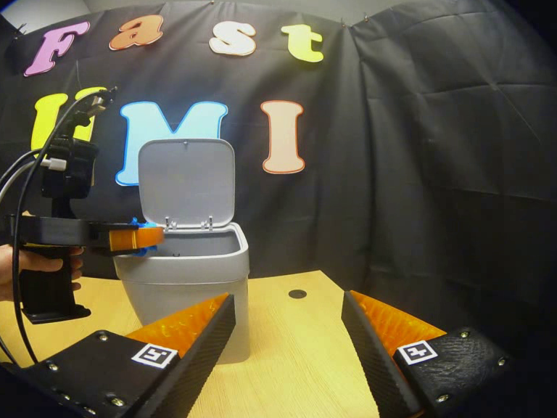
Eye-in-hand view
Question: Depth reading at the spot at 163,314? Use millimetres. Answer in JSON.
Answer: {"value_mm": 288}

Question: So how much further back is the spot at 397,79 than the spot at 114,162, then? Use millimetres. Answer in JSON.
Answer: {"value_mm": 137}

Question: hey which is further back, the spot at 251,365 or the spot at 113,104
Answer in JSON.
Answer: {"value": "spot at 113,104"}

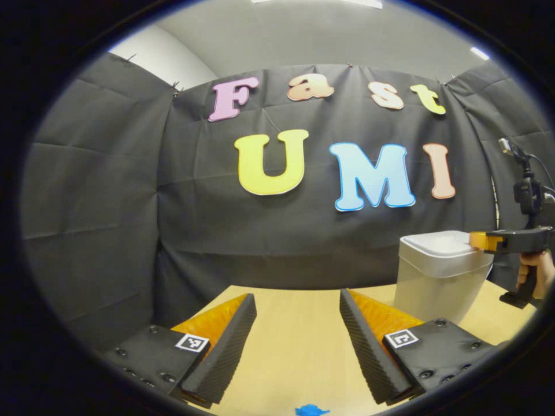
Question: Depth reading at the spot at 323,266? Use millimetres. Answer in JSON.
Answer: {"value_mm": 696}

Question: So how much further back is the spot at 256,271 than the bench at 295,341, then? Use millimetres. Answer in JSON.
Answer: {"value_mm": 381}

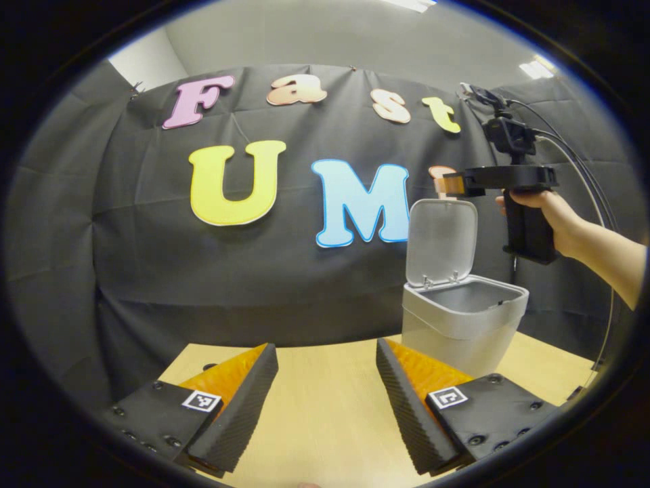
Question: Depth reading at the wooden table at 326,407? Use millimetres. Answer in JSON.
Answer: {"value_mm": 343}

Question: So how much further back is the spot at 382,242 than the grey garbage bin at 461,325, then? Use millimetres. Answer in JSON.
Answer: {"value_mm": 448}

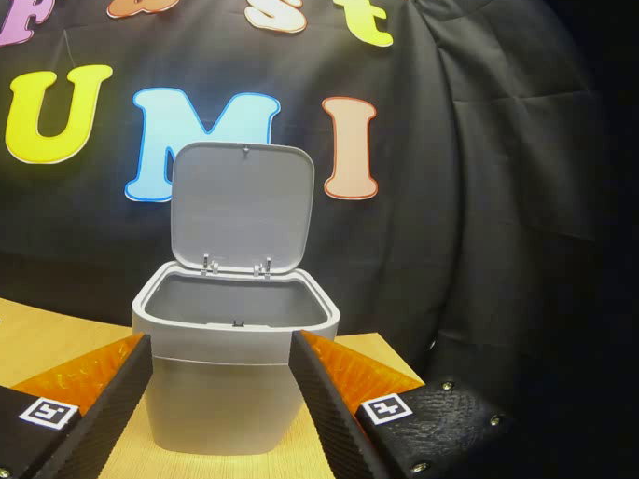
Question: Depth reading at the spot at 437,225? Use millimetres. Answer in JSON.
Answer: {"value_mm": 902}

Question: So how much further back is the spot at 263,88 than the lid at 243,206, then? Use millimetres. Answer in JSON.
Answer: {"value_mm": 226}

